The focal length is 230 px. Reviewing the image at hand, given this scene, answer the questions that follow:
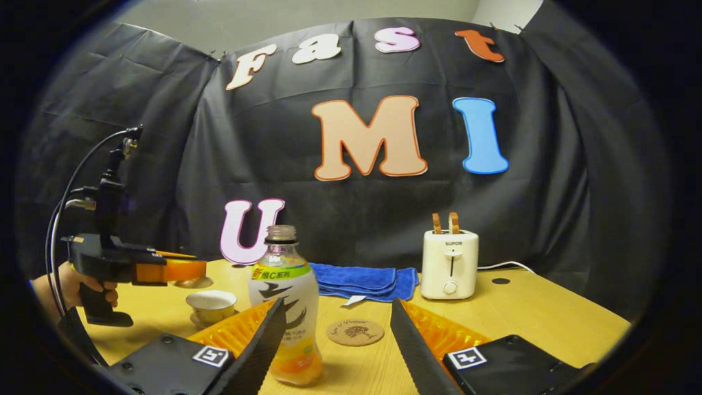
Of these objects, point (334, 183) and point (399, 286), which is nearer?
point (399, 286)

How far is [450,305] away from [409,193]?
1.261 ft

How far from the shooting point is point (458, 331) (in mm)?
83

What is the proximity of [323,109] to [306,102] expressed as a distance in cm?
9.4

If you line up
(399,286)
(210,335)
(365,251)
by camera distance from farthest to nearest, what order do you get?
(365,251) → (399,286) → (210,335)

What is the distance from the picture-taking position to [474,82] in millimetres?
605

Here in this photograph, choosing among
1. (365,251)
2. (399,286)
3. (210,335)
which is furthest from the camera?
(365,251)

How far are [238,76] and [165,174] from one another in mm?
716

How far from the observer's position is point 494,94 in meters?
0.57

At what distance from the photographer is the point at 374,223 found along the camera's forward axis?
2.187 ft

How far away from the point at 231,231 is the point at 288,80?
2.551 ft

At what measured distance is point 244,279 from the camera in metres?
0.51

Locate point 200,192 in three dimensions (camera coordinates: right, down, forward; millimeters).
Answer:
(-639, -35, 762)

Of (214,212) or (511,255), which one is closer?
(511,255)

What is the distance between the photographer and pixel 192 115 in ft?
2.80

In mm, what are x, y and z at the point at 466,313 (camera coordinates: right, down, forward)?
(210, 233, 298)

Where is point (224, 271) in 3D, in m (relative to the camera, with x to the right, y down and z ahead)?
(-0.408, 0.266, 0.580)

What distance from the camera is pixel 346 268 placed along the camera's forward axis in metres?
0.59

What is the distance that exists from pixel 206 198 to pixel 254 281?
804mm

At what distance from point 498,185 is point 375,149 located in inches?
16.17

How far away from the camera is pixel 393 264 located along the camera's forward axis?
2.063 ft

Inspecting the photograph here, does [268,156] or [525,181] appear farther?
[268,156]

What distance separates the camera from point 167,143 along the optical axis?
74.5cm
